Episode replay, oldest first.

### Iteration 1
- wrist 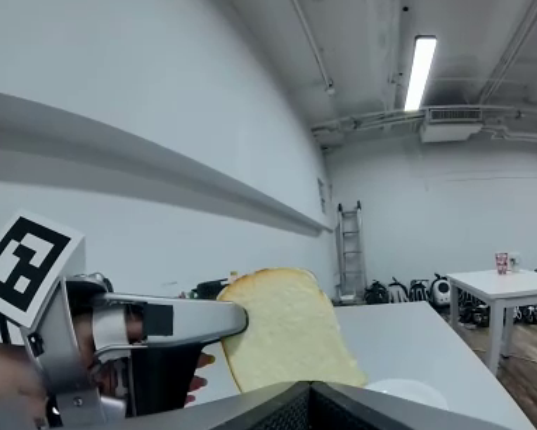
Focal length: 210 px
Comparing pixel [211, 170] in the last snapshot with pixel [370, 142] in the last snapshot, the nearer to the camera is pixel [211, 170] in the last snapshot.

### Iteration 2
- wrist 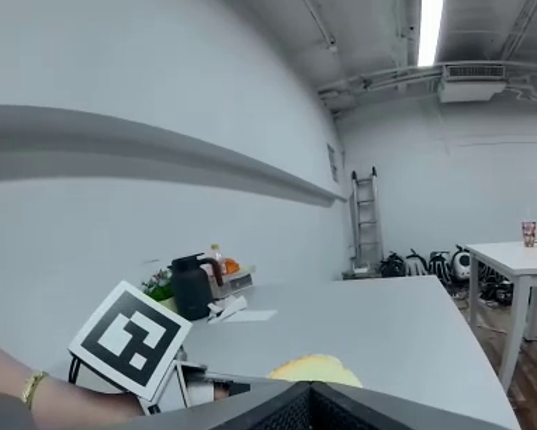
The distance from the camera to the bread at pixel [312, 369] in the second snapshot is 19.3 cm.
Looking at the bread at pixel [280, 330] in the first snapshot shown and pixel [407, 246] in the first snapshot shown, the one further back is pixel [407, 246] in the first snapshot shown.
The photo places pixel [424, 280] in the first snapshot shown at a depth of 255.7 cm.
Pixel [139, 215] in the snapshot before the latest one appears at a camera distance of 78.1 cm.
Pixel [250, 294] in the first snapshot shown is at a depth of 17.9 cm.
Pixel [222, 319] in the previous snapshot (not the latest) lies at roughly 14.7 cm from the camera.
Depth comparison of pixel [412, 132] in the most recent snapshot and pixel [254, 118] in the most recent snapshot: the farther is pixel [412, 132] in the most recent snapshot.
